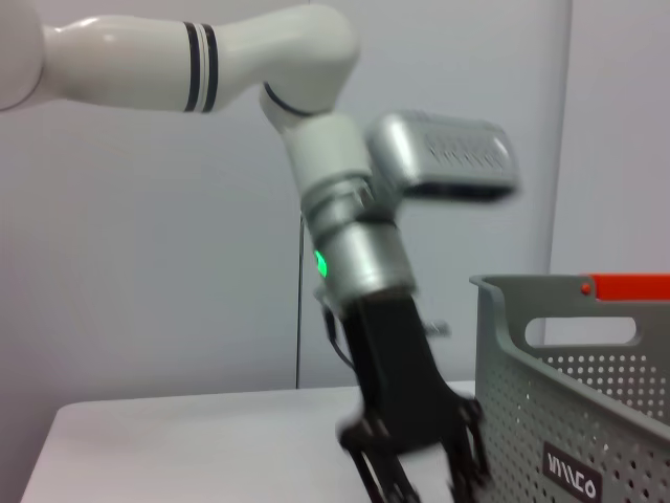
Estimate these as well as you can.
closer to viewer the surface at (224, 486) vs the surface at (536, 36) ... the surface at (224, 486)
the surface at (128, 145)–the surface at (598, 153) distance ... 57.0 centimeters
the surface at (281, 438) depth value ... 65.2 centimeters
camera range to the surface at (142, 176) ... 76.0 centimeters
